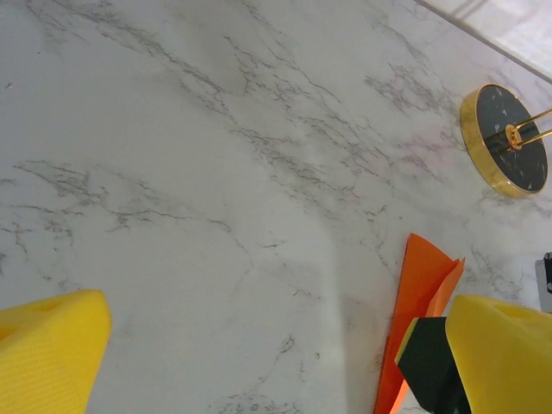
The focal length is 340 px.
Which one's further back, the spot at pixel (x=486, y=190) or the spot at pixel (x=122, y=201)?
The farther one is the spot at pixel (x=486, y=190).
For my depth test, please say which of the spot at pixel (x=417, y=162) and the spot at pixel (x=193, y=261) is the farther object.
The spot at pixel (x=417, y=162) is further away.
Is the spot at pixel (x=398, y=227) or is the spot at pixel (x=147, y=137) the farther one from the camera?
The spot at pixel (x=398, y=227) is farther.
